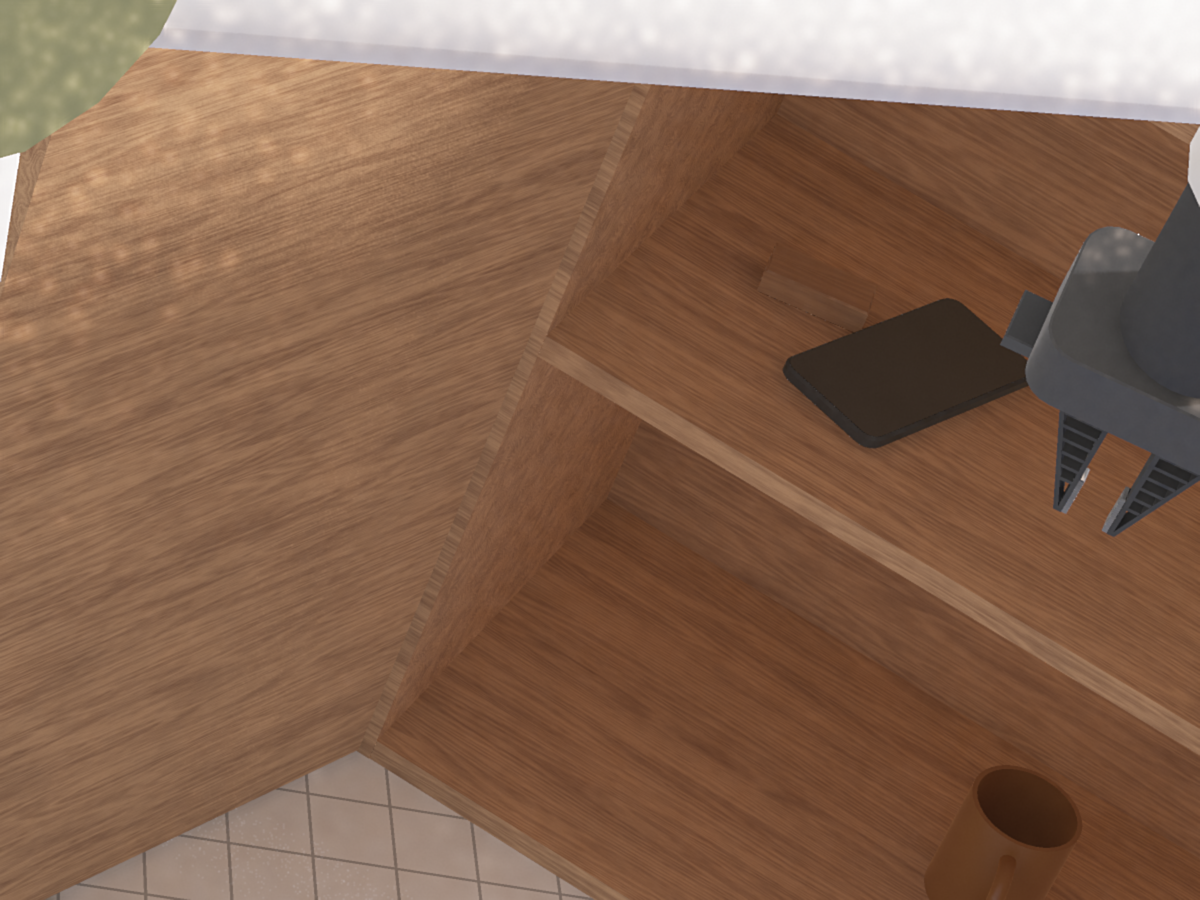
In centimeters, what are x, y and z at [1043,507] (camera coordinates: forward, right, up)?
(229.4, 23.6, -3.1)

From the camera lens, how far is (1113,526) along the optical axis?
4.231 feet

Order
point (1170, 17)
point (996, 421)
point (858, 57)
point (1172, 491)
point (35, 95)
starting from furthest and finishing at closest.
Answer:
point (996, 421), point (1172, 491), point (1170, 17), point (858, 57), point (35, 95)

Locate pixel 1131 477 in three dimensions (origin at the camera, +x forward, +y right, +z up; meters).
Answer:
(2.342, 0.289, -0.015)

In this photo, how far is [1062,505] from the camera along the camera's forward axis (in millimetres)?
1292

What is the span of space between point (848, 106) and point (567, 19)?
1672mm

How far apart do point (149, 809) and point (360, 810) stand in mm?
157

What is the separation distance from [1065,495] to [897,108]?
1195mm

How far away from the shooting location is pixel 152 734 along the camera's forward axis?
2.249 metres

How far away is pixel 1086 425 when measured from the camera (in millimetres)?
1257

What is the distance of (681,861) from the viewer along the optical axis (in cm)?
245.4

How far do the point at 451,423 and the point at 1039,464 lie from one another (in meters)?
0.321

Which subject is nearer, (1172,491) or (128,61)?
(128,61)

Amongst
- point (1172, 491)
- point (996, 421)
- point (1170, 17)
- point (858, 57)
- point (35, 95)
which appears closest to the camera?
point (35, 95)

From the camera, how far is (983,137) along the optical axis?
2.446 meters

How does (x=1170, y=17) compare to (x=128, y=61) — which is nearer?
(x=128, y=61)

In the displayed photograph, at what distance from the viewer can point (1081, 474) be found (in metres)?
1.274

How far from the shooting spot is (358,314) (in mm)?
2112

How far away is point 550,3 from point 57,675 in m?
1.361

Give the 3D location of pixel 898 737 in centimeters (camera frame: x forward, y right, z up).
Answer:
(260.1, 18.0, -17.3)

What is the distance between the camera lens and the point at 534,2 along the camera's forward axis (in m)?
0.805

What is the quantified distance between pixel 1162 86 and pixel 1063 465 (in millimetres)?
308

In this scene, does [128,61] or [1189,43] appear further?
[1189,43]
